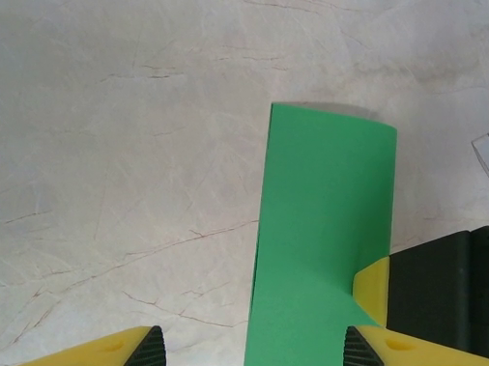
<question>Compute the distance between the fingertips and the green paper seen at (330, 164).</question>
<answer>6.4 inches</answer>
